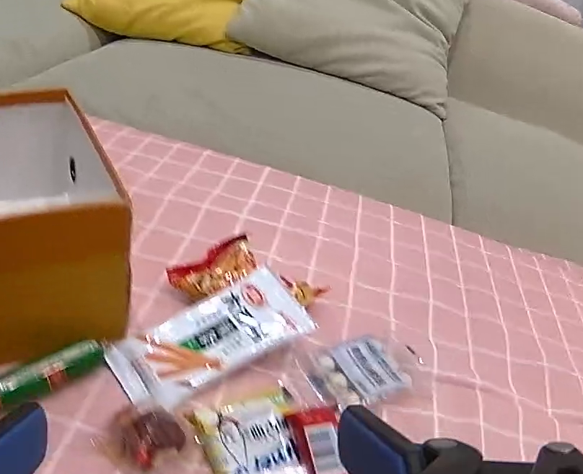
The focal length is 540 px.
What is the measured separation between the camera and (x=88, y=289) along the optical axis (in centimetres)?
32.3

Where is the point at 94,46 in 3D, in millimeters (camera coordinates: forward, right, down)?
(1047, -404, -415)

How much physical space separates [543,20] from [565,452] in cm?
140.5

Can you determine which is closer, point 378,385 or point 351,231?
point 378,385

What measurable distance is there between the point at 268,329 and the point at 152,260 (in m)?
0.139

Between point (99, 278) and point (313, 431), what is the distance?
0.164 m

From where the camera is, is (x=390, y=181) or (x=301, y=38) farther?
(x=301, y=38)

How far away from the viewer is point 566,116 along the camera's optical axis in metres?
1.195

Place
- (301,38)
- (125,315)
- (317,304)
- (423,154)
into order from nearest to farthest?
(125,315) → (317,304) → (423,154) → (301,38)

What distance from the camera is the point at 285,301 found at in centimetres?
39.0

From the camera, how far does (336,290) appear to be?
0.473 metres

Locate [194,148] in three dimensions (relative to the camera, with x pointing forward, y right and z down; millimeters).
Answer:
(662, -119, -111)

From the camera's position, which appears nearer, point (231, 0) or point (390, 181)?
point (390, 181)

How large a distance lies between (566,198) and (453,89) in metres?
0.474

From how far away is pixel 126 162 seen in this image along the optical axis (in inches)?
23.29

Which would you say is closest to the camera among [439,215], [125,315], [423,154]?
[125,315]

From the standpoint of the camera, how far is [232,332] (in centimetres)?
36.2

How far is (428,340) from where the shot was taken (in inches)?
17.26

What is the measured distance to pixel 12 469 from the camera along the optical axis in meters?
0.095

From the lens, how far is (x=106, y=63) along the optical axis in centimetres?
89.5

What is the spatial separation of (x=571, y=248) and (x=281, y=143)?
44.1cm

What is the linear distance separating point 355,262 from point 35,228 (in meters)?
0.315

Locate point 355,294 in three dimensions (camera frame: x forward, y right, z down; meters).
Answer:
(0.473, 0.057, 0.050)
